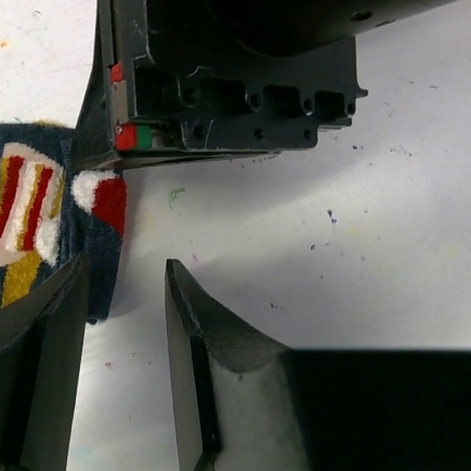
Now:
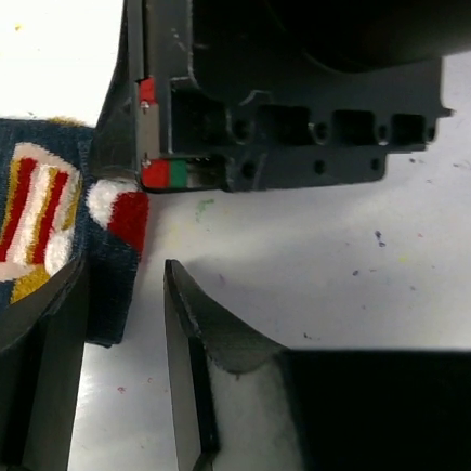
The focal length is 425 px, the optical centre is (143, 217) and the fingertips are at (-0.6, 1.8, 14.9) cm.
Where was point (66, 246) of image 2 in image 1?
[54, 232]
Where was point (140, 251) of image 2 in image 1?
[122, 234]
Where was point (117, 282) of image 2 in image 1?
[106, 262]
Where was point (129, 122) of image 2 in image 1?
[105, 115]
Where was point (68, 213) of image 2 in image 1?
[54, 204]
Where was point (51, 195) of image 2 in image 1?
[38, 188]
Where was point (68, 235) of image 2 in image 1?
[55, 222]
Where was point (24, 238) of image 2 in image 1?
[14, 228]
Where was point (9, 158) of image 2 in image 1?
out of view
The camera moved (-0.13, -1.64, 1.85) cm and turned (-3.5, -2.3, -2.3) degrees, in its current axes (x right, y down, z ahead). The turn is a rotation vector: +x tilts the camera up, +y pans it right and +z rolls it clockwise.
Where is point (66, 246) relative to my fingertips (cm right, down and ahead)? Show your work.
In image 1: (54, 232)
Lens distortion: small
With the camera's turn undone = (54, 232) rotated by (3.5, 2.3, 2.3) degrees = (72, 203)
Shift in y = 203 - 246 = -43 px
Pixels from centre = 203 - 217 = -14 px
Depth = (focal length · move down - pixels from centre · move ahead) / shift = (425 · (-1.64) - (-14) · 1.85) / (-43) = (-697 - (-25.9)) / (-43) = -671.1 / (-43) = 15.6 cm
Right of the camera = (x - centre x) · depth / focal length = (66 - 143) · 15.6 / 425 = -2.8 cm
Down from the camera = (y - centre y) · depth / focal length = (246 - 217) · 15.6 / 425 = 1.1 cm
From the fingertips = (right, down, depth) - fingertips = (-2.8, 1.1, 15.6) - (-0.6, 1.8, 14.9) = (-2.2, -0.7, 0.7) cm
Between the fingers? maybe
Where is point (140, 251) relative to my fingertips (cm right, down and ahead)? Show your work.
In image 1: (122, 234)
Lens distortion: small
With the camera's turn undone = (122, 234) rotated by (3.5, 2.3, 2.3) degrees = (139, 208)
Shift in y = 208 - 251 = -43 px
Pixels from centre = 208 - 217 = -9 px
Depth = (focal length · move down - pixels from centre · move ahead) / shift = (425 · (-1.64) - (-9) · 1.85) / (-43) = (-697 - (-16.65)) / (-43) = -680.35 / (-43) = 15.8 cm
Right of the camera = (x - centre x) · depth / focal length = (140 - 143) · 15.8 / 425 = -0.1 cm
Down from the camera = (y - centre y) · depth / focal length = (251 - 217) · 15.8 / 425 = 1.3 cm
From the fingertips = (right, down, depth) - fingertips = (-0.1, 1.3, 15.8) - (-0.6, 1.8, 14.9) = (0.5, -0.5, 0.9) cm
Between the fingers? maybe
